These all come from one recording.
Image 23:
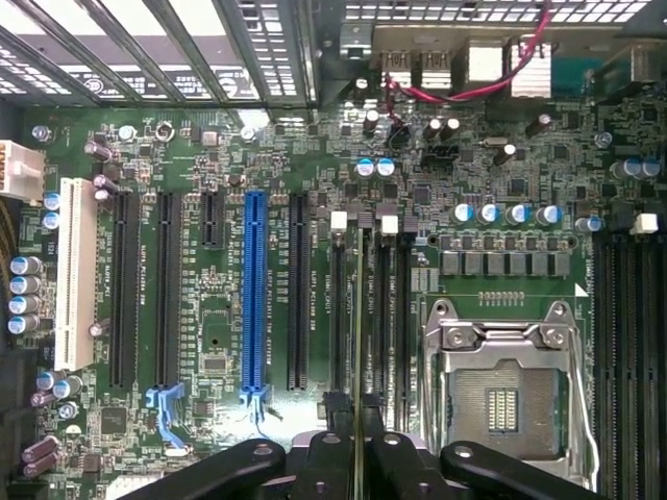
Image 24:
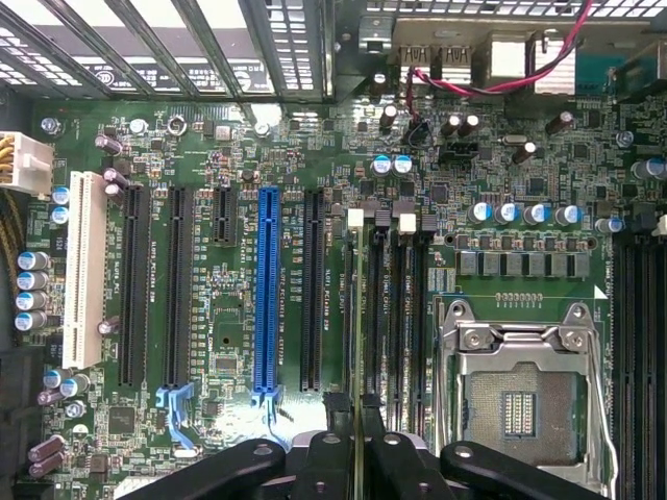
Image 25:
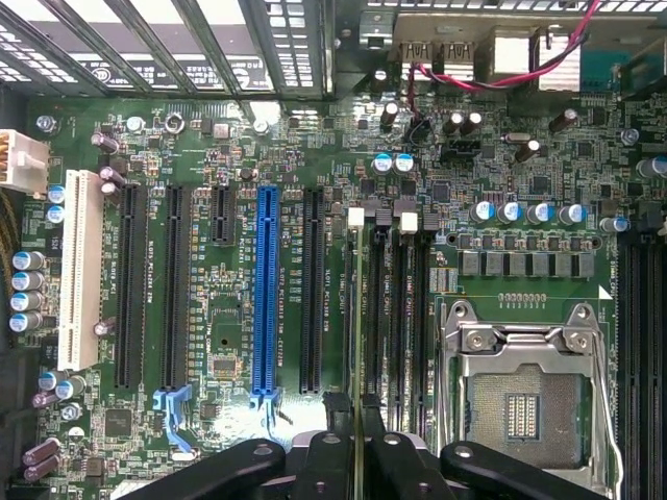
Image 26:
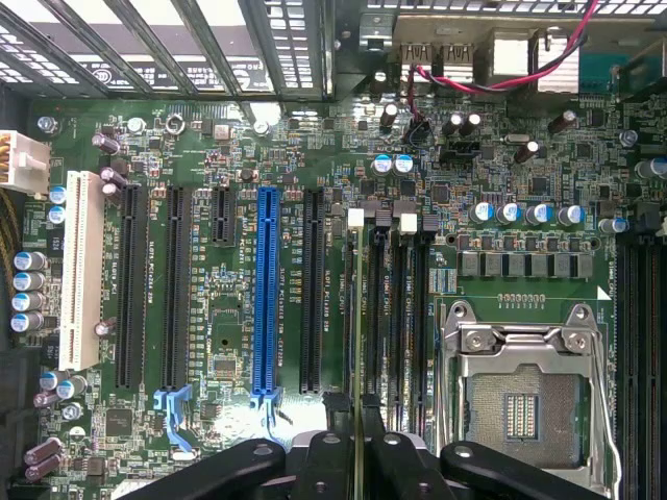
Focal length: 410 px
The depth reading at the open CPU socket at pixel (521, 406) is 18.2 cm.
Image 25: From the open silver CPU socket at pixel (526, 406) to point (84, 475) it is 20.1 cm.
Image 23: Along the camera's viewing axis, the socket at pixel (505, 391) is 18.9 cm out.
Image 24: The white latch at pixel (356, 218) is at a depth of 17.2 cm.
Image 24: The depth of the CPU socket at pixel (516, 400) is 18.5 cm.
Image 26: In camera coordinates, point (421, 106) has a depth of 18.9 cm.
